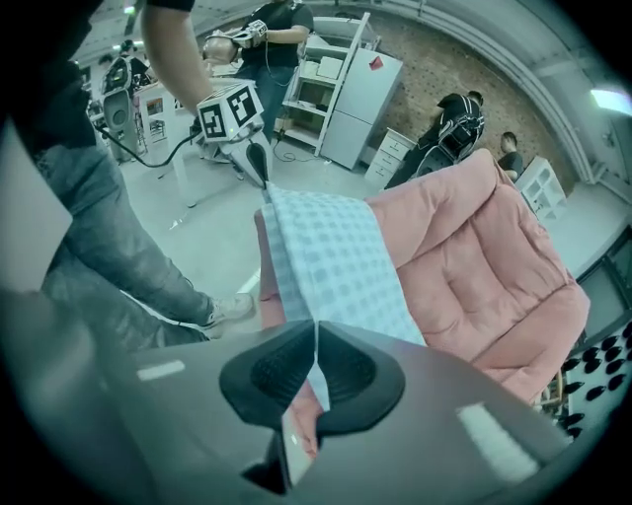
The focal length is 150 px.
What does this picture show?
A gripper camera looks out over a busy workshop-like room, where two grippers hold up a piece of fabric in front of padded seating while several people are around the room.
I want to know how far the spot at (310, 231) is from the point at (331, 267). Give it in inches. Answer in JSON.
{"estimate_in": 2.1}
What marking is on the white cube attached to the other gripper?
The cube has black-and-white square marker patterns on its faces.
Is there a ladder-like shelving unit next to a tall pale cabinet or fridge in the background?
Yes, an open shelving unit stands beside a tall pale cabinet or fridge.
